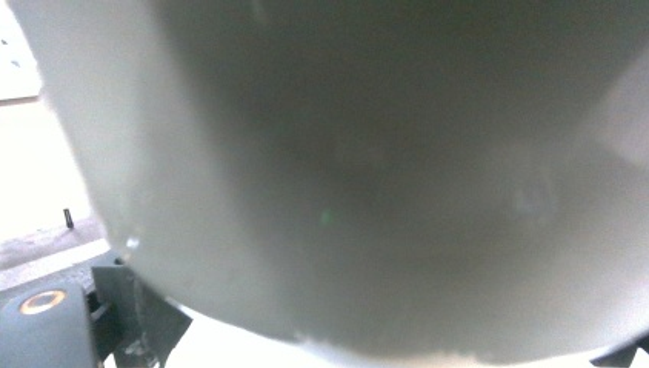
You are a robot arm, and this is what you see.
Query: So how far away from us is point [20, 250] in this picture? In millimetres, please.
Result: The distance between the lens and point [20, 250] is 1442 millimetres.
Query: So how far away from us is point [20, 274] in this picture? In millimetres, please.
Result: The distance between the lens and point [20, 274] is 1332 millimetres.
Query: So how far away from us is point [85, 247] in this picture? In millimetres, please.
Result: The distance between the lens and point [85, 247] is 1484 millimetres.
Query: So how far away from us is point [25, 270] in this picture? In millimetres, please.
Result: The distance between the lens and point [25, 270] is 1354 millimetres.
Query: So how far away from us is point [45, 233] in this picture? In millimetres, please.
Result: The distance between the lens and point [45, 233] is 1541 millimetres.
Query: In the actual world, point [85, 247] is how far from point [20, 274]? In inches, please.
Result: A string stretched from point [85, 247] to point [20, 274] would measure 9.0 inches.
